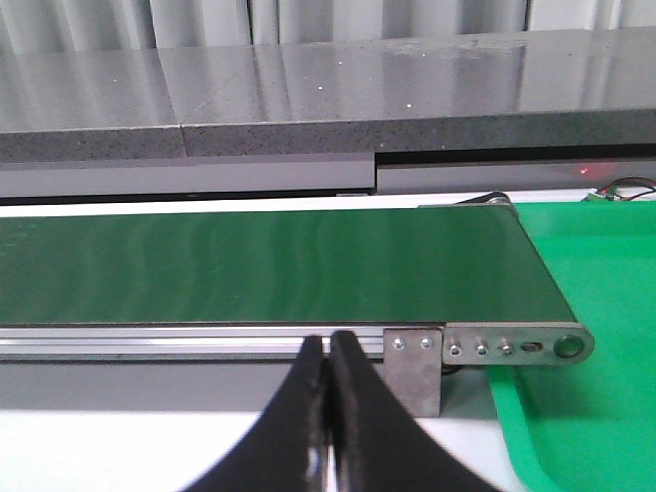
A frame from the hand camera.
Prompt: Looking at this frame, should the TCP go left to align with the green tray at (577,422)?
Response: No

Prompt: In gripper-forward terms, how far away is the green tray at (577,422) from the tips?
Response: Approximately 0.148 metres

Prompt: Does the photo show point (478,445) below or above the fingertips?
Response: Below

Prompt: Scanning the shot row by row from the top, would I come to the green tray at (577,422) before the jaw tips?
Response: No

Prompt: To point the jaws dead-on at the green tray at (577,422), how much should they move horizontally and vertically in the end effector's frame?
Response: 0.147 metres right, then 0.141 metres down

